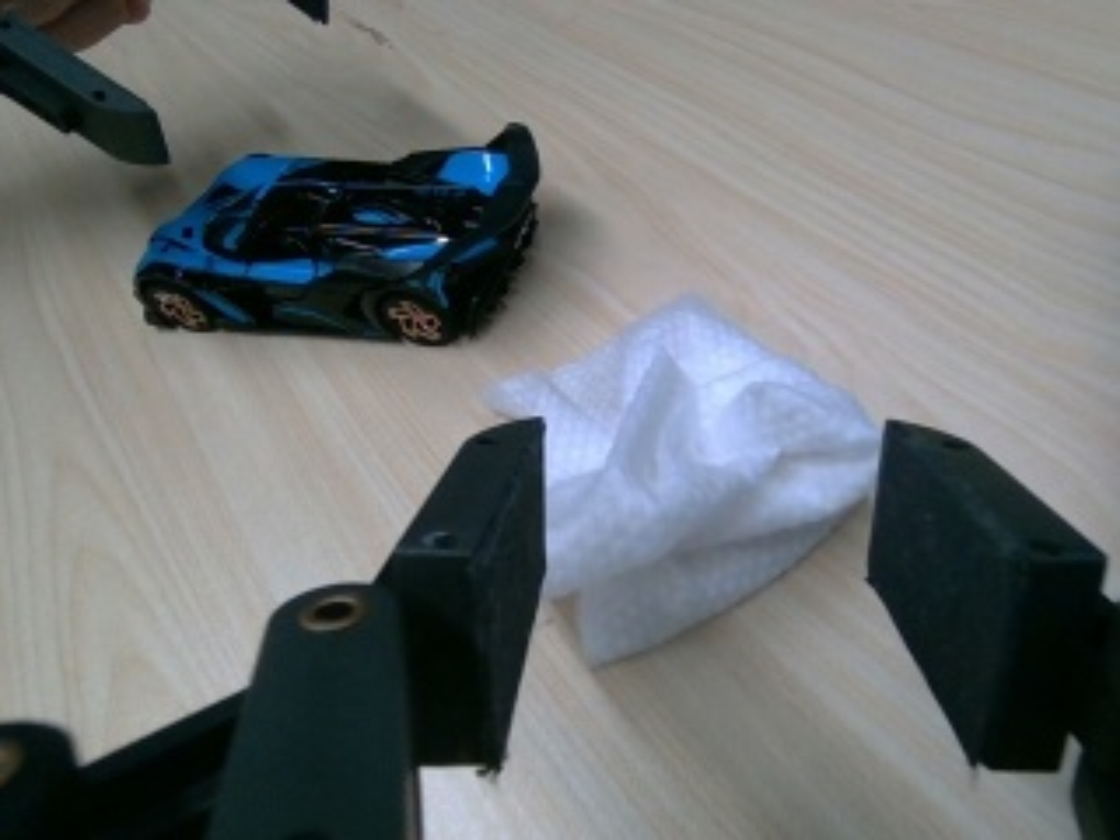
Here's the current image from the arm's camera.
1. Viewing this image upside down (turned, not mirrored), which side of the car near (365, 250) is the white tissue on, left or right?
left
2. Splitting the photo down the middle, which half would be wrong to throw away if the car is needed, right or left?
left
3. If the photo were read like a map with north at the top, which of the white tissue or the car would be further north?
the car
